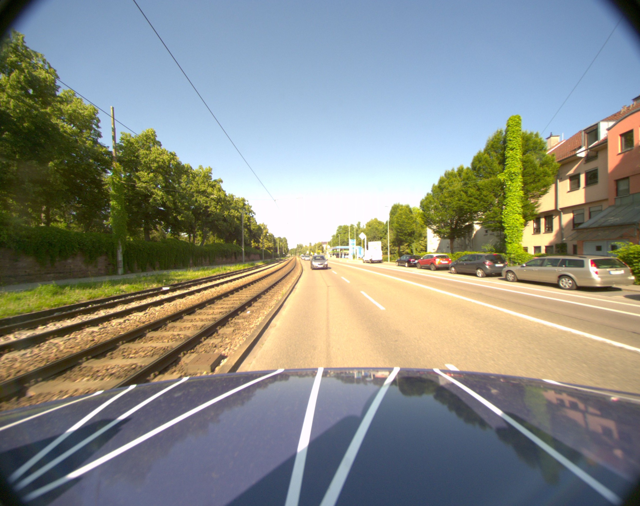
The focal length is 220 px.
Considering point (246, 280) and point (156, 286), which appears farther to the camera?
point (246, 280)

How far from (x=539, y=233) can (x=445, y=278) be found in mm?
13488

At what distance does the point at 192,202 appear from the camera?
28740mm

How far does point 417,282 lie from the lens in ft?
42.2

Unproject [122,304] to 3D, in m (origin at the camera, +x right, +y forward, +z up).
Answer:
(-6.90, 7.78, -1.69)

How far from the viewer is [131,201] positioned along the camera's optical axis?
2364cm

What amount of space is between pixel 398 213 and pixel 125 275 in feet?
110

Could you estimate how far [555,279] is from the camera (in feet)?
33.7

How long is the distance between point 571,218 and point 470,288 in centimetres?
1516

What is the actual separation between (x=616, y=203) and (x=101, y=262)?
34.3m

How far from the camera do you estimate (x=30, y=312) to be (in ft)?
20.7

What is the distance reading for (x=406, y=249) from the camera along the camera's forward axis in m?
53.8

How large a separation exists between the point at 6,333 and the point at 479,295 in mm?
14415

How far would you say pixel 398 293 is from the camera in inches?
364

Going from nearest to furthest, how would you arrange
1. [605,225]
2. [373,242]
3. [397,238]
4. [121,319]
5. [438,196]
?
[121,319] → [605,225] → [438,196] → [397,238] → [373,242]

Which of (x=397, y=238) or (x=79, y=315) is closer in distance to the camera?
(x=79, y=315)

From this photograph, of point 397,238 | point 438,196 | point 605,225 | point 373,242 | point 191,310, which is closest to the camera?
point 191,310

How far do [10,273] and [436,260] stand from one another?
2775 cm

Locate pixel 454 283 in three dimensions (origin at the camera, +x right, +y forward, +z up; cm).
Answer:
(764, 1288, -157)

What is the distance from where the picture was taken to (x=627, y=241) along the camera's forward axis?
12.2 meters

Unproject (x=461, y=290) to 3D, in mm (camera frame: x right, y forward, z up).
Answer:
(6318, 10127, -1555)

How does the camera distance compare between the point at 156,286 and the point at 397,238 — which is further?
the point at 397,238

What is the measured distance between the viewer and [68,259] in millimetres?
13665
